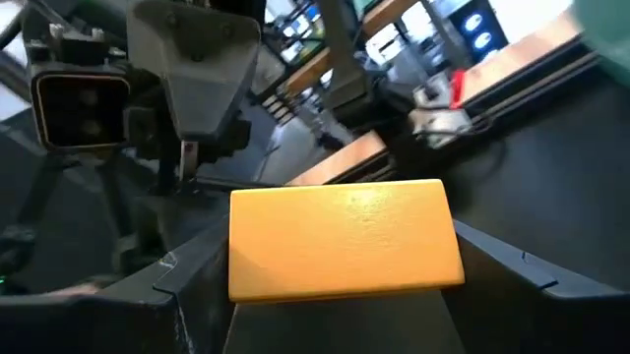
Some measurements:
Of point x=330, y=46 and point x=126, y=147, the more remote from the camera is point x=330, y=46.
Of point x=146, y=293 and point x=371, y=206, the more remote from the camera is point x=371, y=206.
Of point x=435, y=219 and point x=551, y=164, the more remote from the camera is point x=551, y=164.
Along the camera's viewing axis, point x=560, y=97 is 372 millimeters out.
